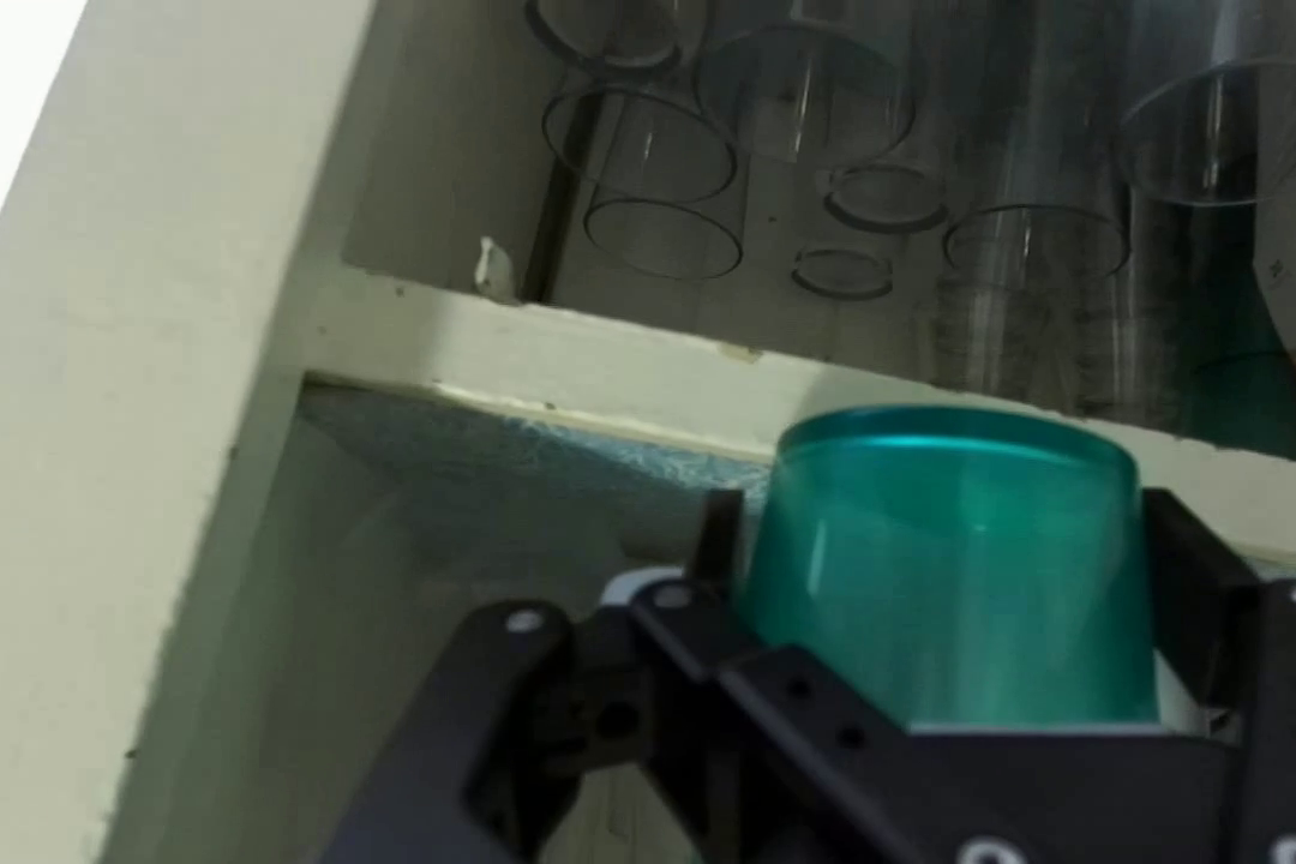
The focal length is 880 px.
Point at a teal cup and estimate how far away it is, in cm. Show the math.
Pixel: (949, 576)
Endpoints: (750, 568), (1146, 568)
Size in the image = 1146 − 750 = 396 px
Actual size ≈ 6.4 cm
Distance = focal length × actual size ÷ size in the image = 880 × 6.4 ÷ 396 = 14.2 cm
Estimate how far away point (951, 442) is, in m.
0.136
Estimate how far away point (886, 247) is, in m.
0.485
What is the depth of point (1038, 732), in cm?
9.7
